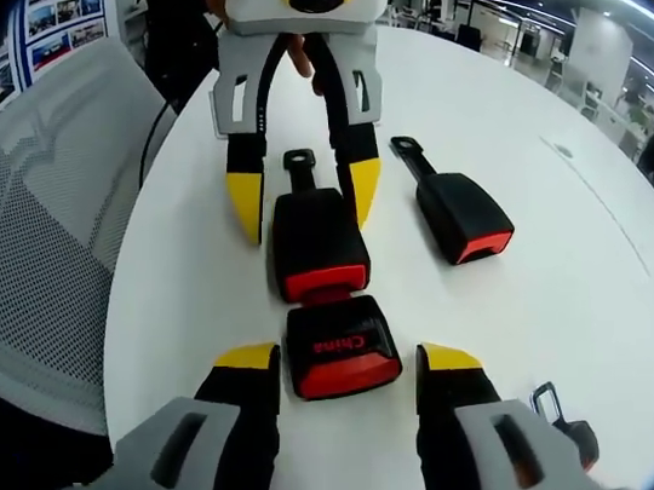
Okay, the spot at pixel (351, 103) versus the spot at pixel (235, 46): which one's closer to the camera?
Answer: Going with the spot at pixel (235, 46).
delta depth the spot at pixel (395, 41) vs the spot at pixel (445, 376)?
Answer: Just about 24.7 inches.
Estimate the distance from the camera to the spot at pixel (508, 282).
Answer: It's about 6.0 inches away.
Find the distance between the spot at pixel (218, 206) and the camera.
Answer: I'd say 8.1 inches.
